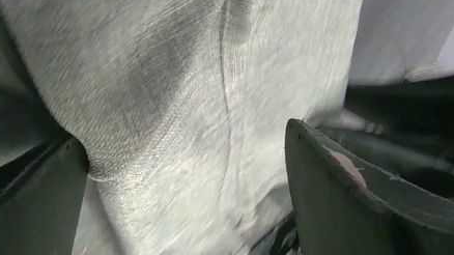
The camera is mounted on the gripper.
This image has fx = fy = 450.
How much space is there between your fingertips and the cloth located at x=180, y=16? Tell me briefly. Roughly 3.8 cm.
